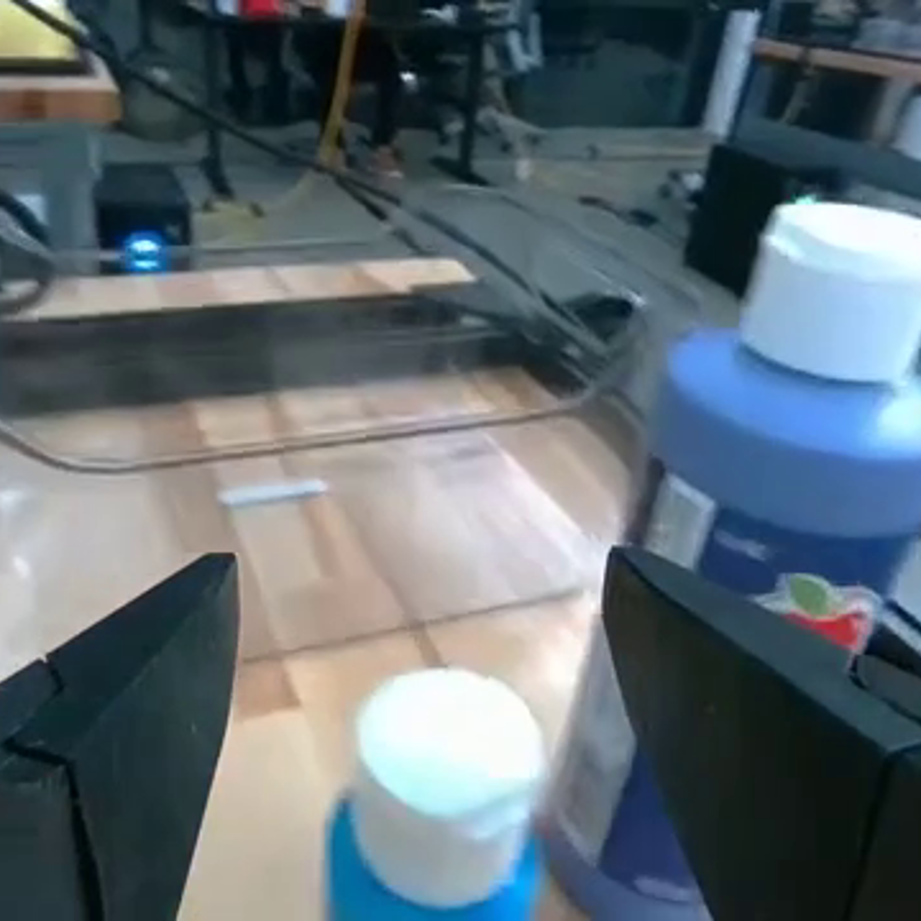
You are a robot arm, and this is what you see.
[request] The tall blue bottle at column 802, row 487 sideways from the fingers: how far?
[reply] 5.9 cm to the right
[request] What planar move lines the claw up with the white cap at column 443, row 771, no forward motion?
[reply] 0.1 cm to the right; 2.6 cm down
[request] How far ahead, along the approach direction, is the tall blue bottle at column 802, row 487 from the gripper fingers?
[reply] 2.5 cm
